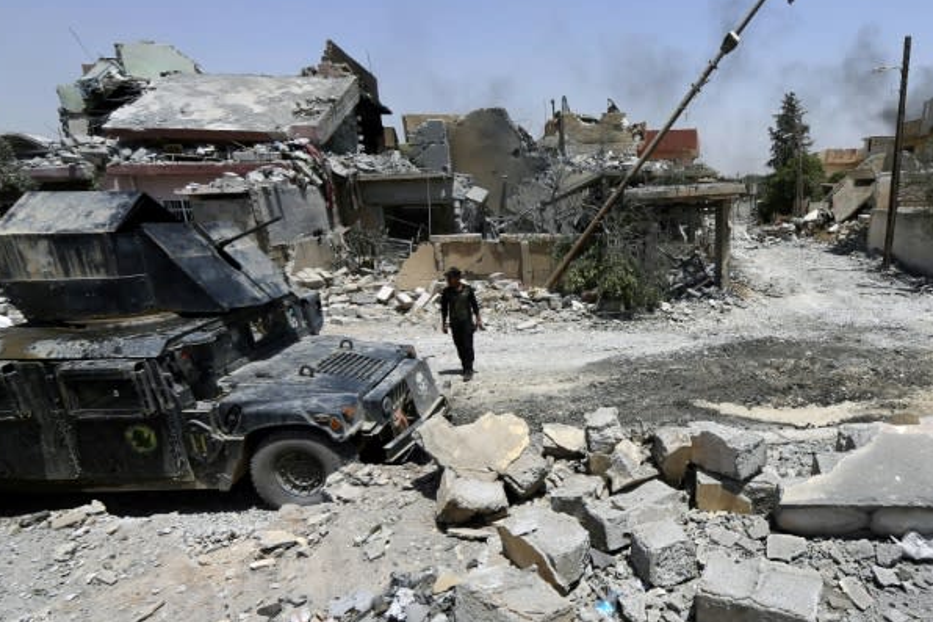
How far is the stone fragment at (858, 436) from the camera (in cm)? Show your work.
Opposite edges: (838, 428), (887, 425)
Actual span ≈ 39.3 cm
Span in the image = √((887 − 838)² + (428 − 425)²) = 49 px
Focal length ≈ 530 px
Distance = focal length × actual span ÷ span in the image = 530 × 39.3 ÷ 49 = 425.1 cm
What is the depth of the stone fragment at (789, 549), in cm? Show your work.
Opposite edges: (765, 544), (807, 551)
Actual span ≈ 28.1 cm
Span in the image = √((807 − 765)² + (551 − 544)²) = 43 px
Distance = focal length × actual span ÷ span in the image = 530 × 28.1 ÷ 43 = 346.3 cm
